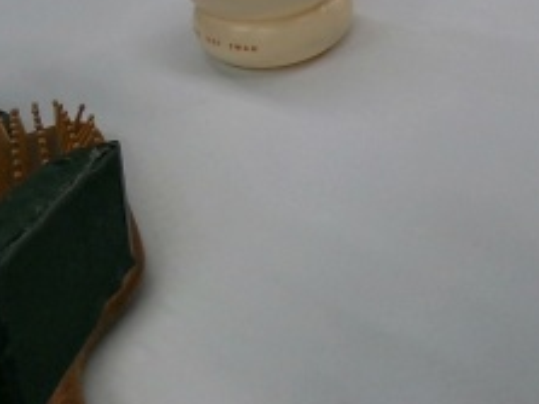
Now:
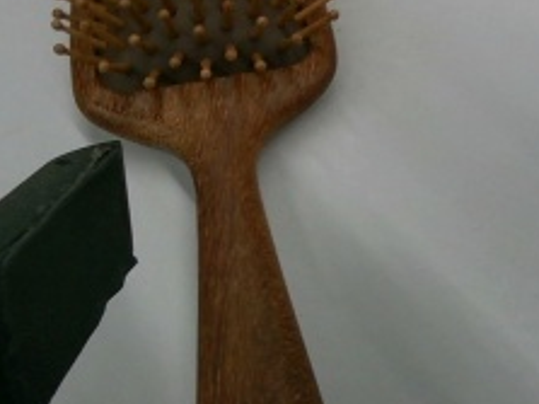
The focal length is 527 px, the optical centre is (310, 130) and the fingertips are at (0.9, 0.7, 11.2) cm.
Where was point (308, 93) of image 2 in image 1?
[122, 295]
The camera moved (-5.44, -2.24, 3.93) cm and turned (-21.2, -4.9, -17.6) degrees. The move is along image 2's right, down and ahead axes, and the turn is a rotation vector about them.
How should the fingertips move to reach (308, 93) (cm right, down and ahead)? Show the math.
In image 1: (122, 295)
Lens distortion: small
Corrected for the turn = (122, 295) rotated by (21.2, 4.9, 17.6) degrees = (166, 42)
Parallax in x = 166 - 308 = -142 px
Pixels from centre = 166 - 310 = -144 px
Depth = (focal length * move right - pixels from centre * move ahead) / parallax = (527 * (-5.44) - (-144) * 3.93) / (-142) = (-2866.88 - (-565.92)) / (-142) = -2300.96 / (-142) = 16.2 cm
Right of the camera = (x - centre x) * depth / focal length = (308 - 310) * 16.2 / 527 = -0.1 cm
Down from the camera = (y - centre y) * depth / focal length = (93 - 130) * 16.2 / 527 = -1.1 cm
From the fingertips = (right, down, depth) - fingertips = (-0.1, -1.1, 16.2) - (0.9, 0.7, 11.2) = (-1.0, -1.8, 5.0) cm
Between the fingers? no
